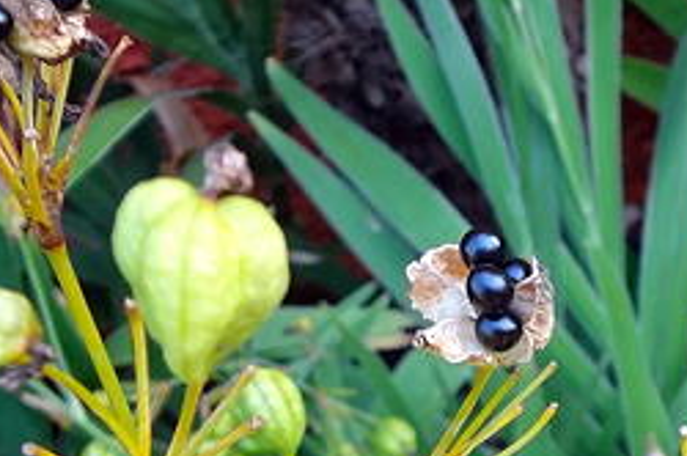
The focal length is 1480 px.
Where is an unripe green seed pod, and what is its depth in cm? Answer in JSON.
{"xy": [199, 270], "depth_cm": 20.1}
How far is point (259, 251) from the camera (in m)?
0.204
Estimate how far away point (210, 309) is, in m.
0.204
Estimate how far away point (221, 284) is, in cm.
20.2
